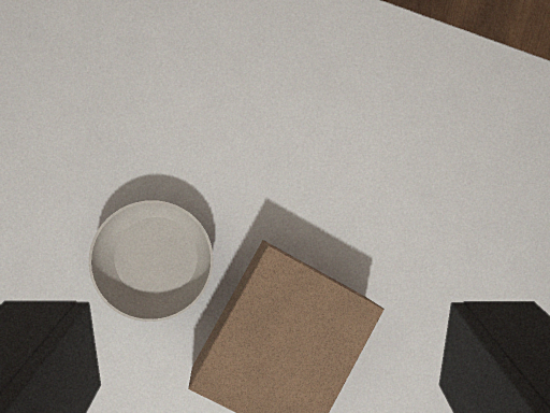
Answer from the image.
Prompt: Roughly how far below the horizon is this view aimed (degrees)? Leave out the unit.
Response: 83

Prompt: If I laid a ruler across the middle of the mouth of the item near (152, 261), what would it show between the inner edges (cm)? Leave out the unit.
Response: 8

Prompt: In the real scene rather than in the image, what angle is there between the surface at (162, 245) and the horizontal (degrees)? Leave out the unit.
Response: 0

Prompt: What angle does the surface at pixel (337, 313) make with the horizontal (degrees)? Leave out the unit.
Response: 0

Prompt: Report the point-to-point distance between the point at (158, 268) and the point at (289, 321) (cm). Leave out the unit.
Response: 11

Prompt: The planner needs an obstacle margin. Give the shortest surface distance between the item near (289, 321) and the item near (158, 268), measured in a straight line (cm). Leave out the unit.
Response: 2

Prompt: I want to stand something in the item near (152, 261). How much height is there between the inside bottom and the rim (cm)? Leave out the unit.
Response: 2

